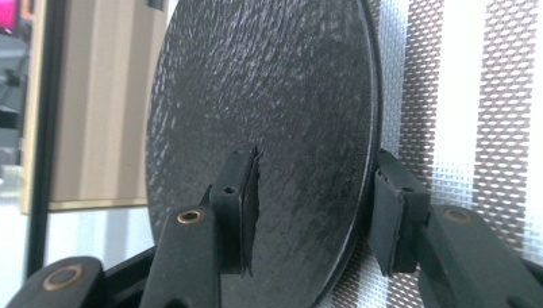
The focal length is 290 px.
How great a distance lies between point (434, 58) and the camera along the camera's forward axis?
88 millimetres

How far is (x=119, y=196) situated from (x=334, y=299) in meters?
1.209

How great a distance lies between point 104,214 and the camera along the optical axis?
1087mm

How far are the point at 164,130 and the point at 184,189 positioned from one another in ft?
0.175

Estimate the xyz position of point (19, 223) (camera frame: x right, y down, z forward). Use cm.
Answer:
(-86.7, 23.9, 102.4)

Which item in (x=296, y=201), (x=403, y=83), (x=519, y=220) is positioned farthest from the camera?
(x=296, y=201)

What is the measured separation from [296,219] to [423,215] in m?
0.057

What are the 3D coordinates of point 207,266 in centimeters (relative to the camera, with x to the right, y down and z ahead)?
(-1.2, 2.2, 5.6)

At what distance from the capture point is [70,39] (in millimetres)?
1013

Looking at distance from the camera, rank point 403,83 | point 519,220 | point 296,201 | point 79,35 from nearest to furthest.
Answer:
point 519,220 → point 403,83 → point 296,201 → point 79,35

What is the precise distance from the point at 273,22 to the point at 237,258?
0.347 feet

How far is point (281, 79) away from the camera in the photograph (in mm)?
131

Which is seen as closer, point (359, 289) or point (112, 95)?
point (359, 289)

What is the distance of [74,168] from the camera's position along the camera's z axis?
105.1 centimetres

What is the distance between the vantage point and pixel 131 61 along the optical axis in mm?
1143

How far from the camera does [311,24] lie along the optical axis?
111 mm

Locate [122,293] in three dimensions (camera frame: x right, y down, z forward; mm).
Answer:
(-33, 31, 65)

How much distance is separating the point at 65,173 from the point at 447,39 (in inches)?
48.39

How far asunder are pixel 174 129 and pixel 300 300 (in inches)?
6.16

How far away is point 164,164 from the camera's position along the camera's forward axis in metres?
0.221

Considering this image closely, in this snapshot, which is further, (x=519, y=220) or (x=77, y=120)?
(x=77, y=120)

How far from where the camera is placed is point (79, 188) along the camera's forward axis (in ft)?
3.482

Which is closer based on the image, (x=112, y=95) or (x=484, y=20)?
(x=484, y=20)
